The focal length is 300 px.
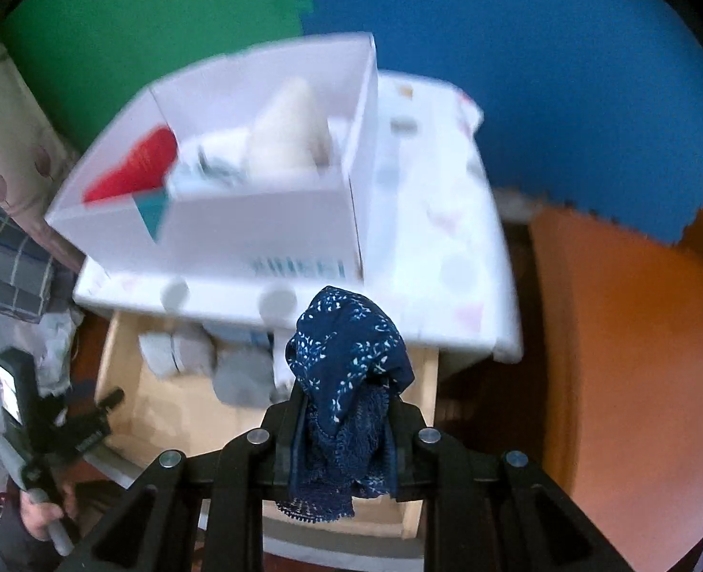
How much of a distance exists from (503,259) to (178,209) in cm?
27.1

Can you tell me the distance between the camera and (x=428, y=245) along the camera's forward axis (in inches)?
9.85

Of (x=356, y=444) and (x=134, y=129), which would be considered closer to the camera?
(x=356, y=444)

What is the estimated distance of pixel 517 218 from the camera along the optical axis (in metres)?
0.672

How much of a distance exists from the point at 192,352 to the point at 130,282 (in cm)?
12.1

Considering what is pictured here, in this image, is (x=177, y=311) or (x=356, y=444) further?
(x=177, y=311)

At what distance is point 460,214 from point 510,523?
0.841ft

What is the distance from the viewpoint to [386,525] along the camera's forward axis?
22.1 cm

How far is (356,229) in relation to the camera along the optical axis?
18.2 centimetres

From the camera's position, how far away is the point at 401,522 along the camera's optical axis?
224 mm

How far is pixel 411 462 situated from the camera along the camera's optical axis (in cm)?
6.8

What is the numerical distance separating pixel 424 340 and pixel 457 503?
176mm

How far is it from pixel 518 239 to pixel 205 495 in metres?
0.873

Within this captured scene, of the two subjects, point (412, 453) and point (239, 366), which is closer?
point (412, 453)

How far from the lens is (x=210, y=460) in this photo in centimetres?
6.6

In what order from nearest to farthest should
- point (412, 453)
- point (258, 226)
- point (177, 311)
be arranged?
point (412, 453) → point (258, 226) → point (177, 311)

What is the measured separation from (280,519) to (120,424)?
0.925ft

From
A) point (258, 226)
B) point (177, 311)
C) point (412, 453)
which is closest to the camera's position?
point (412, 453)

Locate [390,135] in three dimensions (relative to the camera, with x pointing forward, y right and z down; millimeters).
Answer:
(309, 47, -177)

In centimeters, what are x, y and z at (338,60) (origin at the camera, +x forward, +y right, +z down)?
(25.6, -1.0, -25.4)

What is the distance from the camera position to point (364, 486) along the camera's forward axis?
8.6cm

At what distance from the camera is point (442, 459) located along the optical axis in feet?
0.216

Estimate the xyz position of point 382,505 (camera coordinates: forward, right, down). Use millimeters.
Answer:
(262, 40, 246)
